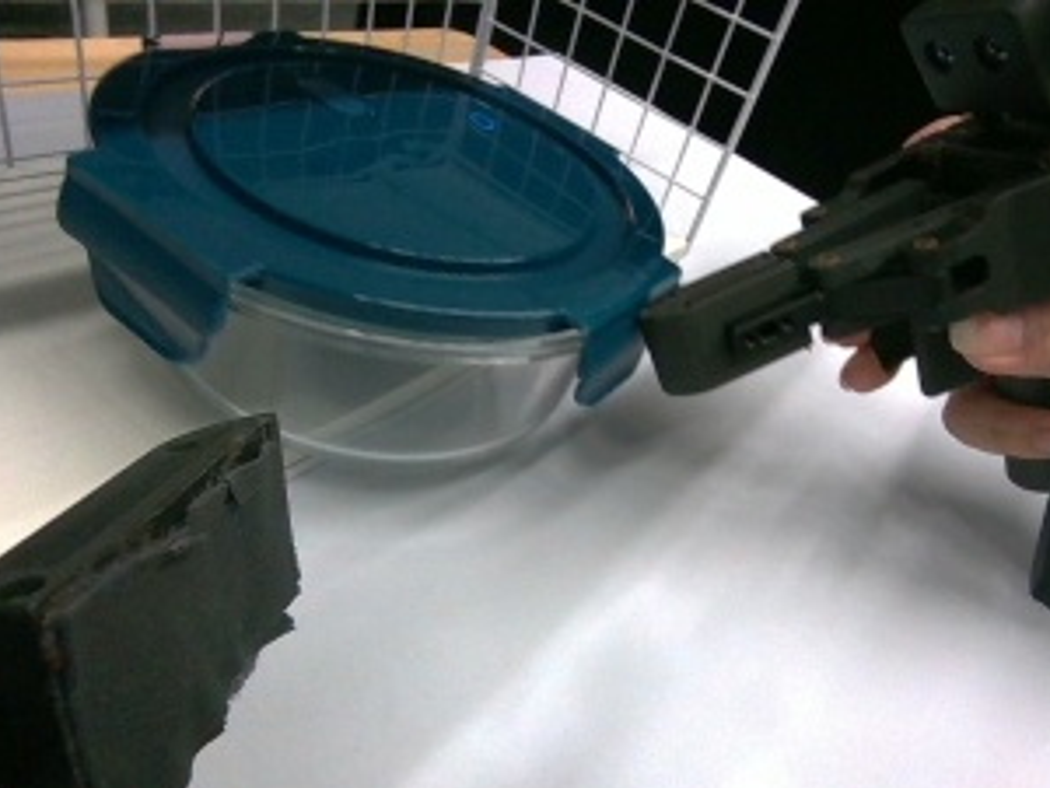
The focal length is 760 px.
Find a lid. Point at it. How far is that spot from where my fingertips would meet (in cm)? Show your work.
Where the fingertips would meet: pixel (656, 471), depth ≈ 11.4 cm
Lid: pixel (316, 169), depth ≈ 19.7 cm
Forward = object depth - fingertip depth = 19.7 - 11.4 = 8.3 cm
Right of the fingertips ≈ -8.1 cm
Down from the fingertips ≈ -7.3 cm
Distance = √(forward² + right² + down²) = √(8.3² + (-8.1)² + (-7.3)²) = 13.7 cm
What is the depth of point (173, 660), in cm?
6.1
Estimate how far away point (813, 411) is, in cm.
33.5
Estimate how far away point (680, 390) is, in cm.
19.6
